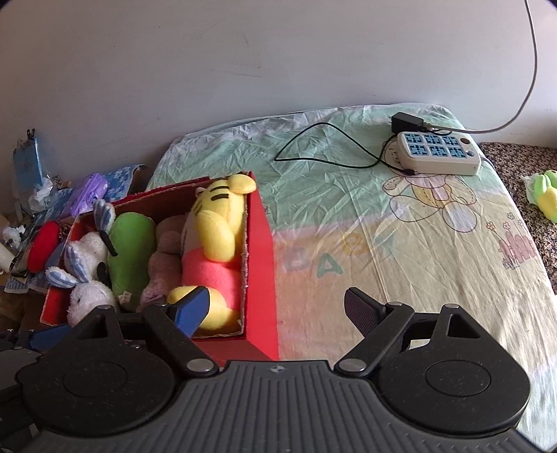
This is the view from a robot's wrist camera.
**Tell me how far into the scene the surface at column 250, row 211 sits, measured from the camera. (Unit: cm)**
25.0 centimeters.

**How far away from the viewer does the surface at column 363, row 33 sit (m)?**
0.434 meters.

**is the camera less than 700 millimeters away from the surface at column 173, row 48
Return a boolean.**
True

